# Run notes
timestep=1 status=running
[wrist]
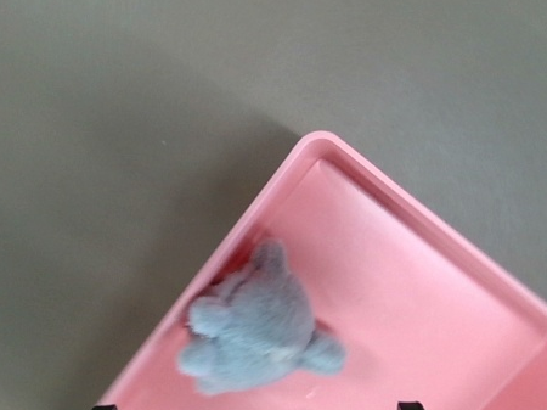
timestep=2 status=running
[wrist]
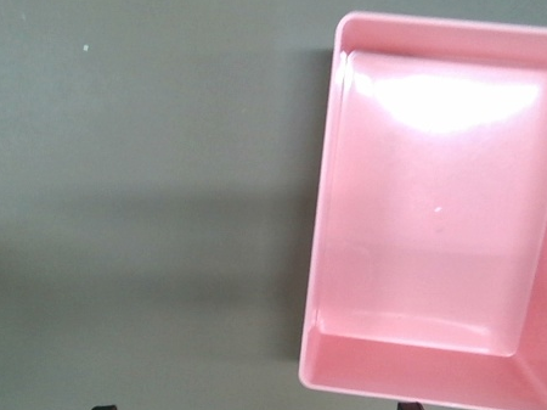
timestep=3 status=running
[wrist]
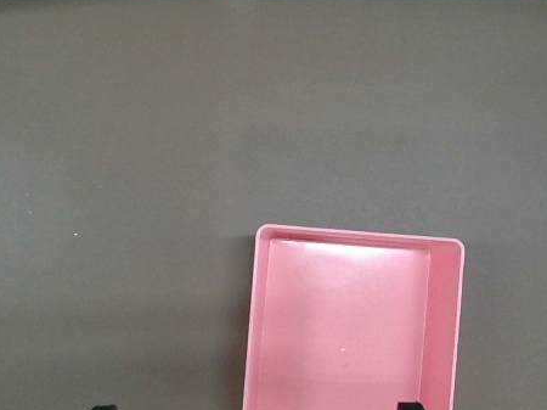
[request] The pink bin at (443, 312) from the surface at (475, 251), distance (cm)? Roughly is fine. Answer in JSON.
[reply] {"estimate_cm": 11}
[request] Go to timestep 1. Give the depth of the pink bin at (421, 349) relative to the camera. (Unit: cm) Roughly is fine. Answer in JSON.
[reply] {"estimate_cm": 35}
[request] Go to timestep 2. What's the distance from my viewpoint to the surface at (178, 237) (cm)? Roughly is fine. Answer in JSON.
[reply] {"estimate_cm": 52}
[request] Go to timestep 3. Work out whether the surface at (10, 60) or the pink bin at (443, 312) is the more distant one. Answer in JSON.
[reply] {"estimate": "surface at (10, 60)"}
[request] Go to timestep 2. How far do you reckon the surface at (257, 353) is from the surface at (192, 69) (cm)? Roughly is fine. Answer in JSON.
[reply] {"estimate_cm": 31}
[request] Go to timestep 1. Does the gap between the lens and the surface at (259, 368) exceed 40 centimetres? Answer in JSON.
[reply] {"estimate": false}
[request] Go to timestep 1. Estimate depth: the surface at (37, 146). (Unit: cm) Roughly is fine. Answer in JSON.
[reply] {"estimate_cm": 37}
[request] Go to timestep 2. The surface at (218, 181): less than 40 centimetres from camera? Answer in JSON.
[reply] {"estimate": false}
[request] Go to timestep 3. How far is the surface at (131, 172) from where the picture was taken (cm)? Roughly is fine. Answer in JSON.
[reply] {"estimate_cm": 65}
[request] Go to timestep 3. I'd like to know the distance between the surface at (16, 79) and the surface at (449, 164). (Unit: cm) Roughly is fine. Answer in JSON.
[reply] {"estimate_cm": 61}
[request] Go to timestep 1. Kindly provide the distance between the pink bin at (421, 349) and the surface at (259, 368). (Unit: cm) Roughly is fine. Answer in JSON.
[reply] {"estimate_cm": 13}
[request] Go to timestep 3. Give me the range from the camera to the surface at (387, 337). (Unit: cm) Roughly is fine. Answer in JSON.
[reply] {"estimate_cm": 62}
